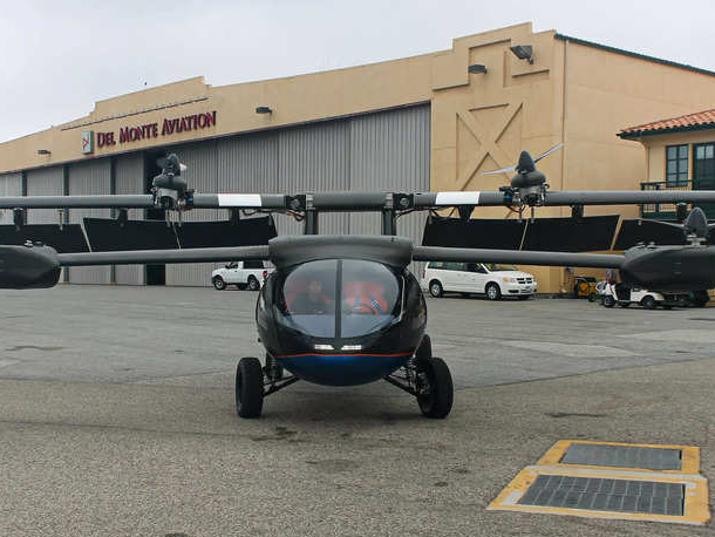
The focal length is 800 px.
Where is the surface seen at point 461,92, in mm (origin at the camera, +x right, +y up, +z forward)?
(4789, 8144, 37192)

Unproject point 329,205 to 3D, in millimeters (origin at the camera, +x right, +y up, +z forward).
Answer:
(-380, 864, 11057)

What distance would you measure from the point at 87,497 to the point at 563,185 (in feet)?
101

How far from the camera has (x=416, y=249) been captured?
10.2 meters

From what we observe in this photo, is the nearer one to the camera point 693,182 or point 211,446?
point 211,446

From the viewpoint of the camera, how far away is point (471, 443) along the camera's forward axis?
26.2 ft

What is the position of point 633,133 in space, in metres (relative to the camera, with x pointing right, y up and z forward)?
(12.02, 5.90, 35.13)

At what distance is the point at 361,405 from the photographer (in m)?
10.2

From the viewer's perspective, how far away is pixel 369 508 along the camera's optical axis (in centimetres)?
586

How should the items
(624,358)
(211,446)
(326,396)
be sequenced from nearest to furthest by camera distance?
(211,446) < (326,396) < (624,358)

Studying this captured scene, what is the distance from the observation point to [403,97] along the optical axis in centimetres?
3933

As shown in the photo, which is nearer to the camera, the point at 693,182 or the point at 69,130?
the point at 693,182

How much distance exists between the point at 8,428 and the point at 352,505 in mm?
4732

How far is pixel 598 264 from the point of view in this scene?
10.2m

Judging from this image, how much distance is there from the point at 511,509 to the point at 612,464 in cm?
181

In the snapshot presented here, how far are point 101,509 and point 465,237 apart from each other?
7.38 meters

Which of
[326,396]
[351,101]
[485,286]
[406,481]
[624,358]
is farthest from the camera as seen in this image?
[351,101]

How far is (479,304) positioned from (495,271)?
10.0 ft

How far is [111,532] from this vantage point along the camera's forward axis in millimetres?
5267

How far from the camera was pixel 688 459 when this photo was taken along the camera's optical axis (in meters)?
7.36

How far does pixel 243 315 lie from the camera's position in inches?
1011

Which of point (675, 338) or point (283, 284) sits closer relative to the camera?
point (283, 284)

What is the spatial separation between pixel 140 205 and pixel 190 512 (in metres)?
6.40
